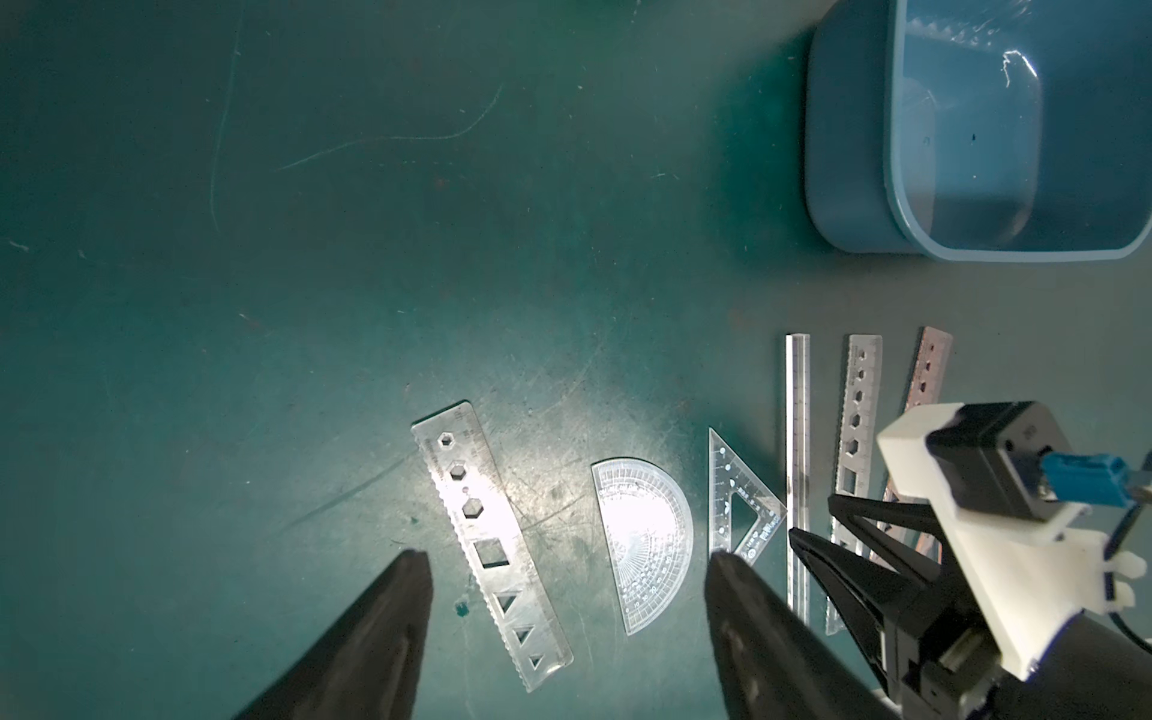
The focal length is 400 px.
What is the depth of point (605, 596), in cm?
24.2
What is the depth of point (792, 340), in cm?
26.5
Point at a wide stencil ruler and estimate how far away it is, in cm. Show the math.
Position in the image: (450, 436)
Edges: (439, 413), (551, 674)
Span in the image = √((551 - 439)² + (674 - 413)²) = 284 px
Actual span ≈ 16.0 cm
Depth = focal length · actual span / span in the image = 400 · 16.0 / 284 = 22.5 cm
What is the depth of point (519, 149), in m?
0.204
